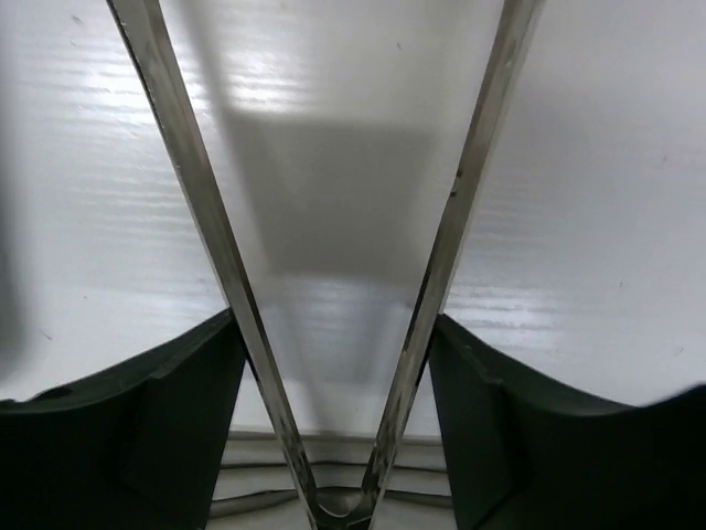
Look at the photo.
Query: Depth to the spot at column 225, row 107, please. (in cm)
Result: 12.6
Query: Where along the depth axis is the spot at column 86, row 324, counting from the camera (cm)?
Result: 15.7
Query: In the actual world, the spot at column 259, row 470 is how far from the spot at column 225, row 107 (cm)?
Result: 14.4
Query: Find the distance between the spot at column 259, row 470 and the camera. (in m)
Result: 0.183
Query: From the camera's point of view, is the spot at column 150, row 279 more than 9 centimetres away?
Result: yes
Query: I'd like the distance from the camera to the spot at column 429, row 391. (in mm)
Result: 176
